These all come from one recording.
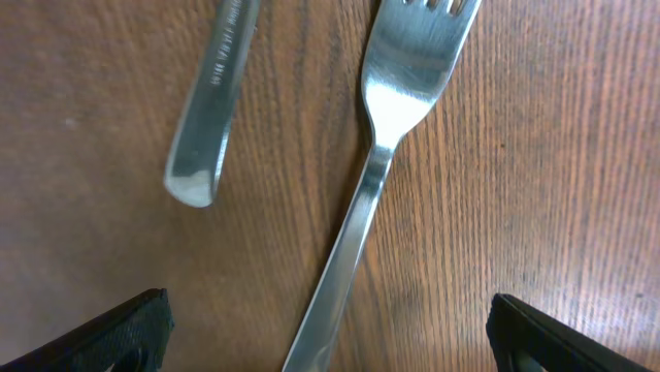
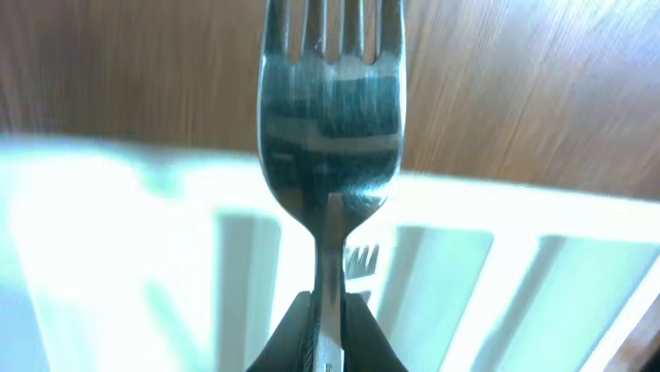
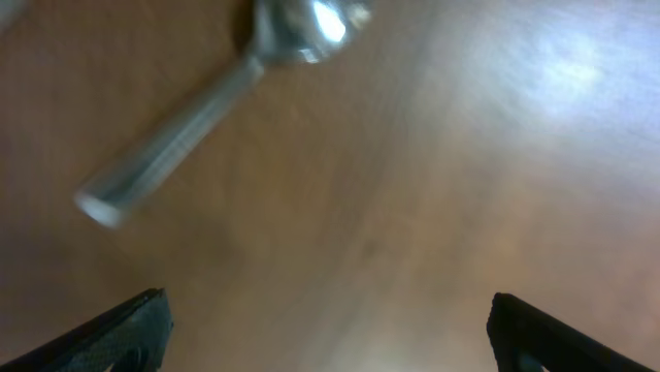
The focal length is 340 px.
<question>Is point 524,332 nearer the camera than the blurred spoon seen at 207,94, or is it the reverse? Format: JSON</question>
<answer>{"estimate": "point 524,332"}</answer>
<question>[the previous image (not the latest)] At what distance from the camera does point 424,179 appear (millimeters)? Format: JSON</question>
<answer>{"estimate_mm": 193}</answer>
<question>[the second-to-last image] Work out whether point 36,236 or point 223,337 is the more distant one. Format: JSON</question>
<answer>{"estimate": "point 223,337"}</answer>
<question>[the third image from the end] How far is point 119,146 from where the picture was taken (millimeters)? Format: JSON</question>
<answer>{"estimate_mm": 120}</answer>
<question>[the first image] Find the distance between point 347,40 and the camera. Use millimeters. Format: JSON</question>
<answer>{"estimate_mm": 101}</answer>
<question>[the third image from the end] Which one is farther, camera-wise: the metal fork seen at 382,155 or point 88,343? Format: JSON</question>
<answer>{"estimate": "metal fork seen at 382,155"}</answer>
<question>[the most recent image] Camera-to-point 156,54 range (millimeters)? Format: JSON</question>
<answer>{"estimate_mm": 158}</answer>
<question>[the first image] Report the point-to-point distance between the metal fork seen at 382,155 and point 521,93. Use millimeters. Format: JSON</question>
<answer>{"estimate_mm": 46}</answer>
